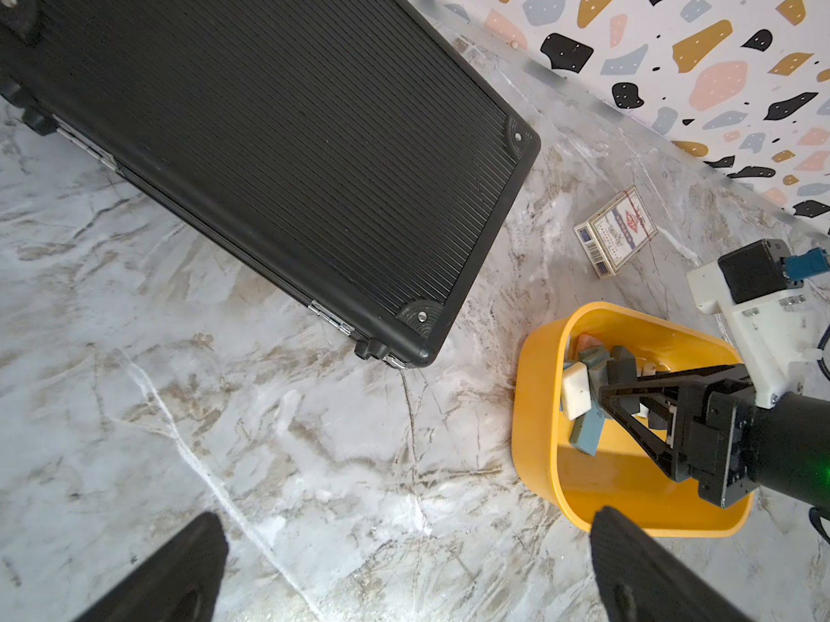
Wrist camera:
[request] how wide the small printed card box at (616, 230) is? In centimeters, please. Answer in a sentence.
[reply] The real-world width of the small printed card box at (616, 230) is close to 5.8 cm.
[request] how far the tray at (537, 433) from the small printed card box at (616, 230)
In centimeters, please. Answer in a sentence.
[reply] The straight-line distance between the tray at (537, 433) and the small printed card box at (616, 230) is 22.3 cm.
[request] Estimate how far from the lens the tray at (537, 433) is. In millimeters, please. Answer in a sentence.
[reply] The camera sees the tray at (537, 433) at a depth of 279 mm.
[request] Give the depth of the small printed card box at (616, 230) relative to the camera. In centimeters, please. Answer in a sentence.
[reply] In this image, the depth of the small printed card box at (616, 230) is roughly 37.7 cm.
